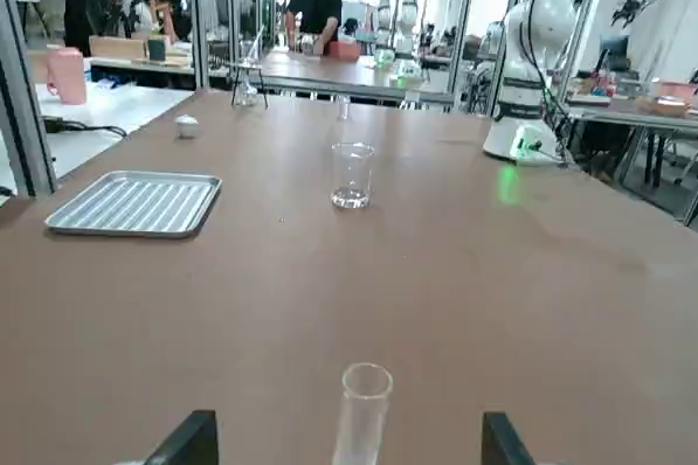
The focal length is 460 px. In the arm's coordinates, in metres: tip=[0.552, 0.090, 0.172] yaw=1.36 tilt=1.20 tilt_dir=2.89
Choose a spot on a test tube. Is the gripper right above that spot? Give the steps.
Test tube: at (367, 381)
Spot straight below the gripper: (352, 417)
Offset right in the picture: about 0.005 m
Offset up in the picture: about 0.016 m
Picture right, in the arm's axes = (cos(yaw), sin(yaw)) = (cos(1.36), sin(1.36)) = (0.209, 0.978)
Picture up, in the arm's axes = (-sin(yaw), cos(yaw)) = (-0.978, 0.209)
Move = offset right * picture right + offset up * picture up = 0.005 * (0.209, 0.978) + 0.016 * (-0.978, 0.209) = (-0.015, 0.008) m
Goal = tip + move = (0.552, 0.090) + (-0.015, 0.008) = (0.537, 0.098) m
Length of the move = sqrt((-0.015)^2 + 0.008^2) = 0.017 m
Lined up (within 0.02 m)? 0.017 < 0.02, so yes
